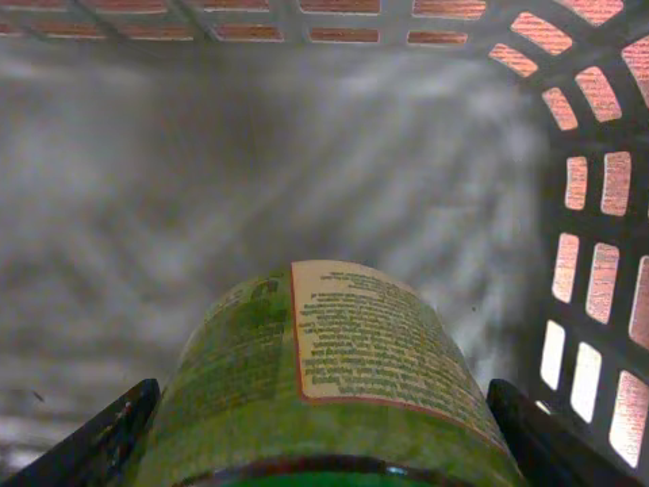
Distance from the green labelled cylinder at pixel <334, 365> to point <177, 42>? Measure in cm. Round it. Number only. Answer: 16
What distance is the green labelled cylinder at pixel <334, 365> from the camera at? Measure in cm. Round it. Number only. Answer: 7
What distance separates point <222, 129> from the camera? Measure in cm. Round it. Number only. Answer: 20
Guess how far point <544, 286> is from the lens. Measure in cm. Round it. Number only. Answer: 18
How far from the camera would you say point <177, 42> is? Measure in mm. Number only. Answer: 179
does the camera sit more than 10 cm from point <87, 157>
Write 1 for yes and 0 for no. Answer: 1
